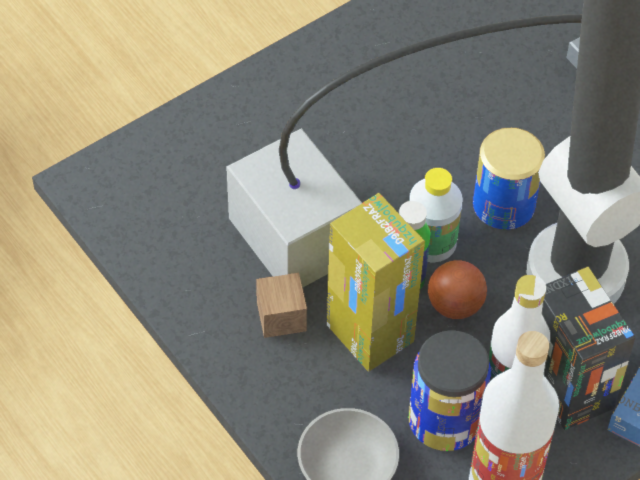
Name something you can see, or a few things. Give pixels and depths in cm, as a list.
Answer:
- can [508, 178]: 212.4 cm
- bowl [348, 447]: 204.5 cm

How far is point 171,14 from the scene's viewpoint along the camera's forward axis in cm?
339.0

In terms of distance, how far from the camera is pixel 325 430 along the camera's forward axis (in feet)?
6.713

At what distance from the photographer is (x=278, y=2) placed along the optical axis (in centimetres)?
341.0

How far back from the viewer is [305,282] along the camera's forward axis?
7.076ft

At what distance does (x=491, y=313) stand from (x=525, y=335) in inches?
14.45

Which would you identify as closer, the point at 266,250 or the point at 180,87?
the point at 266,250

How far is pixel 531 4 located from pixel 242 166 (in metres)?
0.509

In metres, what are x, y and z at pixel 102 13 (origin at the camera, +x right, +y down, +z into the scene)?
(-0.395, -0.411, 3.389)

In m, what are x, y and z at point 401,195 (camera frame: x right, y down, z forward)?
(0.098, -0.053, 2.239)

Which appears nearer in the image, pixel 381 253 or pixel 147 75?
pixel 381 253

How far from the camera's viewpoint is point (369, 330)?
203.2 cm

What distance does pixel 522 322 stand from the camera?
1924 mm

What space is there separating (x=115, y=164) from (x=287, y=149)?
0.791ft

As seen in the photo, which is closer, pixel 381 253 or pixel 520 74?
pixel 381 253

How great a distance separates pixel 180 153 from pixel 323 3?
1.199 meters

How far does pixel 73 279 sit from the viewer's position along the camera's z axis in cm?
307.0

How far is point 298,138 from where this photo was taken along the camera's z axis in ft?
7.053
